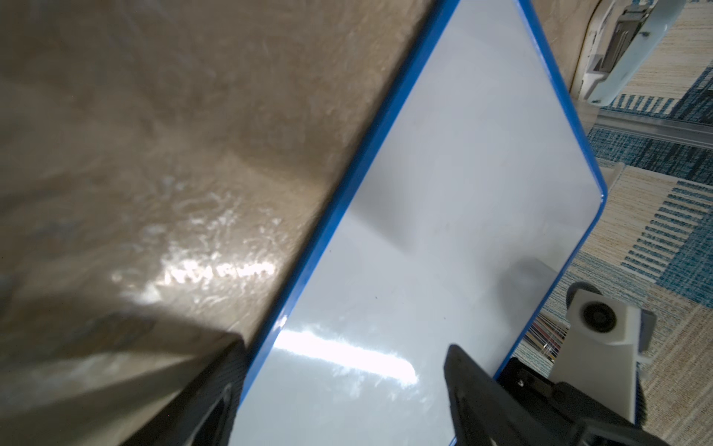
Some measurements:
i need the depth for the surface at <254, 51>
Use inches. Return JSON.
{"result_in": 2.4}
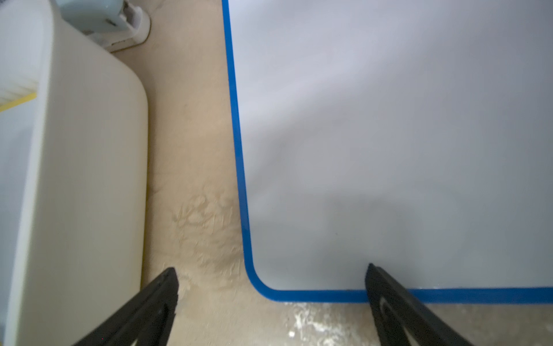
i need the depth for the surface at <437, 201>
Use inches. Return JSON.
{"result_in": 3.9}
